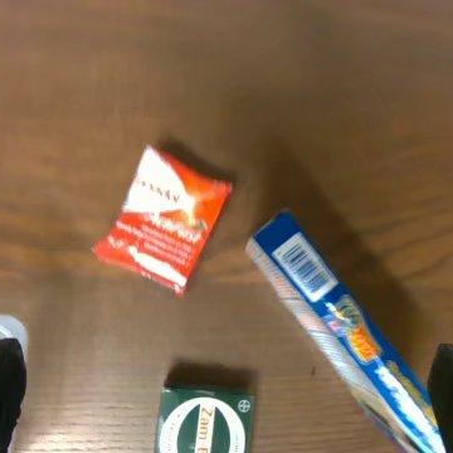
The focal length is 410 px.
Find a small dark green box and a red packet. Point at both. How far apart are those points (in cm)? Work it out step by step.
Small dark green box: pixel (206, 414), depth ≈ 27.2 cm
Red packet: pixel (156, 239), depth ≈ 28.1 cm
Difference across the image ≈ 12.2 cm
Depth difference = 28.1 - 27.2 = 0.9 cm
Distance = √(difference across the image² + depth difference²) = √(12.2² + 0.9²) = 12.2 cm
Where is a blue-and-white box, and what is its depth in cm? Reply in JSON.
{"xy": [388, 390], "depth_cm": 20.8}
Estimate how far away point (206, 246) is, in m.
0.319
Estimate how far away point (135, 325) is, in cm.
30.4
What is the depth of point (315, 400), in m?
0.301
